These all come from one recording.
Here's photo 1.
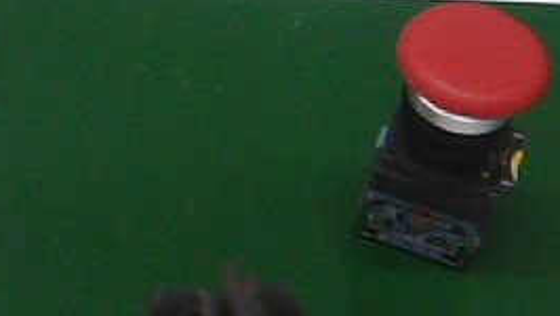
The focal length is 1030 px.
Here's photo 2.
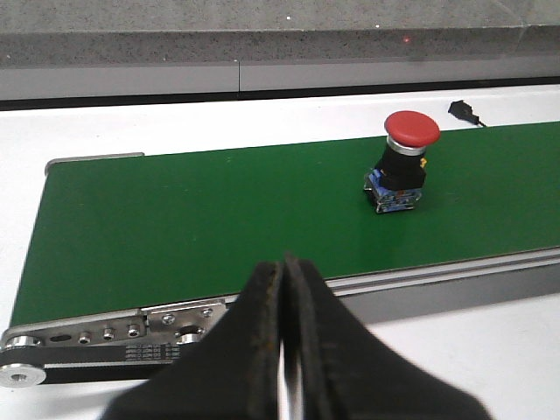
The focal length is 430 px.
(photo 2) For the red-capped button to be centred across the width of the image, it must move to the left.
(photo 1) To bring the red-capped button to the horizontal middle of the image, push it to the left.
